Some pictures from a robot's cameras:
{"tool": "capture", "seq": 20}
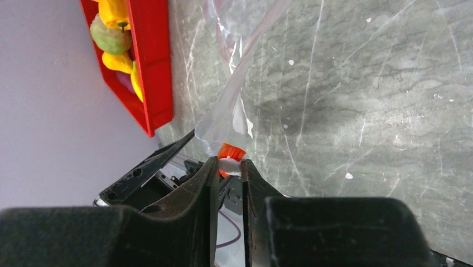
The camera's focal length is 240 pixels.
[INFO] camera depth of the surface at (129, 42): 594 mm
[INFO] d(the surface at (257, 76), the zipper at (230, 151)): 219 mm
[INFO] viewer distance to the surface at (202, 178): 107 mm
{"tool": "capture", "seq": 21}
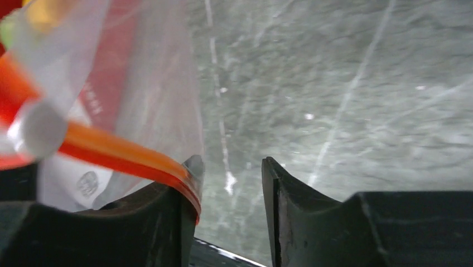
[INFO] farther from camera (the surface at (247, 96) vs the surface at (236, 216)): the surface at (236, 216)
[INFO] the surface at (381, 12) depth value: 199 mm
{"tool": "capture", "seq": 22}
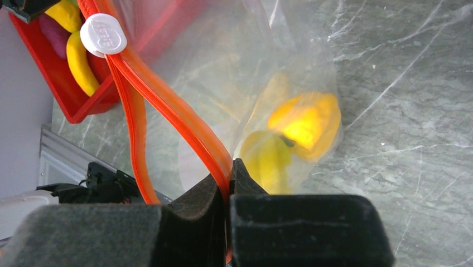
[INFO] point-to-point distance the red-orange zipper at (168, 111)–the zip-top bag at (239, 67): 323 mm
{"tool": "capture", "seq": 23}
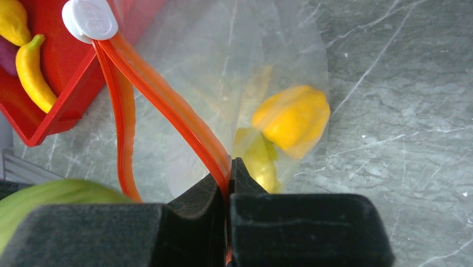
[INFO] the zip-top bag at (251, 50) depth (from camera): 344 mm
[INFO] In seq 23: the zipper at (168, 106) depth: 101 mm
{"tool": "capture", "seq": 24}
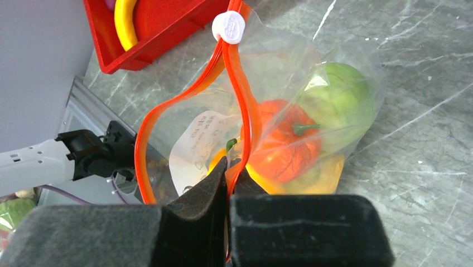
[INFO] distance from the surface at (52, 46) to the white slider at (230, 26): 656 mm
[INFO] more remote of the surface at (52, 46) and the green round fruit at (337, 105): the surface at (52, 46)
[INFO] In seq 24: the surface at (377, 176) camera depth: 333 mm
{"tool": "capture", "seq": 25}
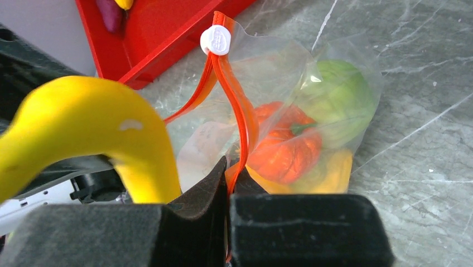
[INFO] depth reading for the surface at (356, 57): 330 mm
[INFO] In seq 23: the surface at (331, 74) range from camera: 316 mm
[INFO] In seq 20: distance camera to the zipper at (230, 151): 154 mm
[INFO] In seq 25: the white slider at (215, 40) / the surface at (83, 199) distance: 416 mm
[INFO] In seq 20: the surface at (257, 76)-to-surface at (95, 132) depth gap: 390 mm
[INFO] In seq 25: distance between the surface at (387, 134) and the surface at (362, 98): 62 mm
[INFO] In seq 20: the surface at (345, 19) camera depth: 228 mm
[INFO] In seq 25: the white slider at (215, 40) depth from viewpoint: 126 mm
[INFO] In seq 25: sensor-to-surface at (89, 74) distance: 646 mm
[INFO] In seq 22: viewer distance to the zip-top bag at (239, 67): 402 mm
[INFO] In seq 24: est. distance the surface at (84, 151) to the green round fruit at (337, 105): 415 mm
